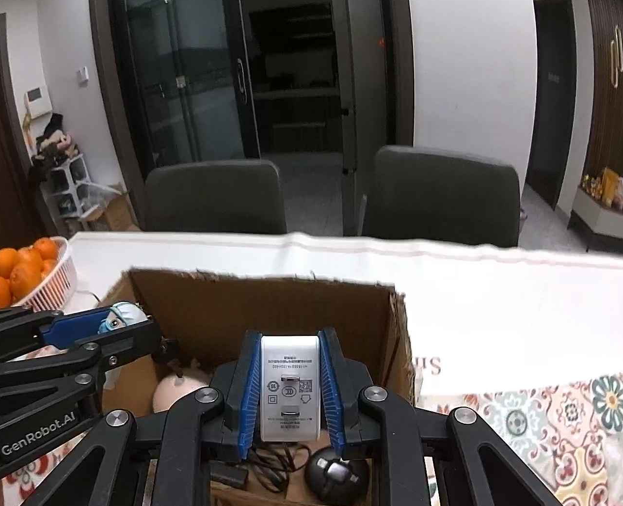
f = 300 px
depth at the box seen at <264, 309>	9.0in
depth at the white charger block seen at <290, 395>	4.1in
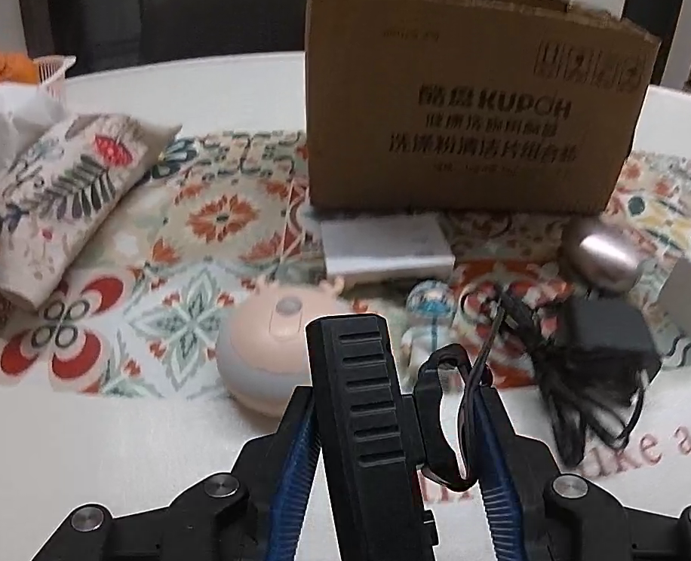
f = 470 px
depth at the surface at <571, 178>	11.7in
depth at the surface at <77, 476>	7.0in
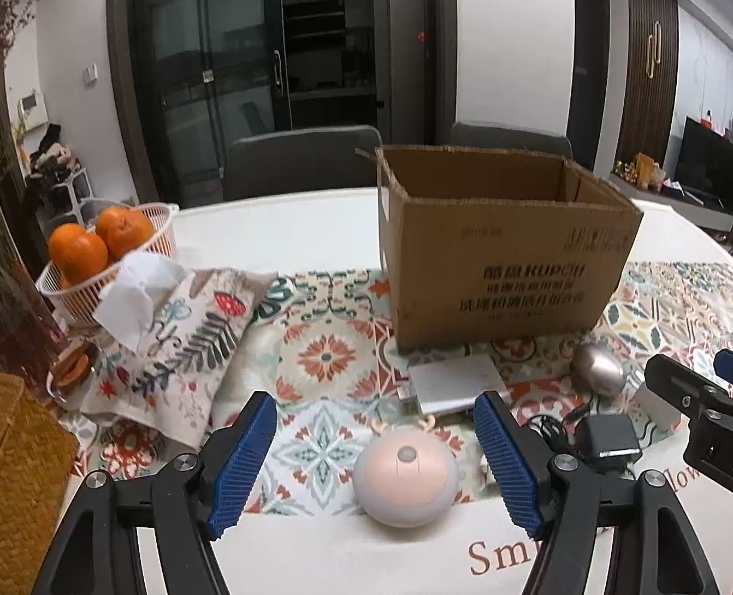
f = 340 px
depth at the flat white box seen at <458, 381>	10.2in
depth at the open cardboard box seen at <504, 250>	9.3in
